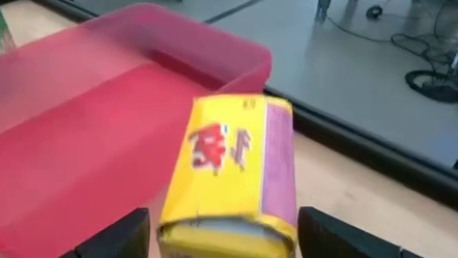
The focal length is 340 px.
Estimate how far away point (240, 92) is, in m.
0.260
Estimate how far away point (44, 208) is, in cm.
17.8
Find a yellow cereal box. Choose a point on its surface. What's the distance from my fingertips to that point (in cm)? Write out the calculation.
Where the fingertips would meet: at (223, 221), depth ≈ 10.9 cm
Yellow cereal box: at (232, 198), depth ≈ 9.6 cm
Ahead = object depth - fingertip depth = 9.6 - 10.9 = -1.3 cm
Right of the fingertips ≈ 0.1 cm
Down from the fingertips ≈ -0.9 cm
Straight-line distance = sqrt(ahead^2 + right^2 + down^2) = sqrt((-1.3)^2 + 0.1^2 + (-0.9)^2) = 1.6 cm
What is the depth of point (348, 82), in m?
1.799
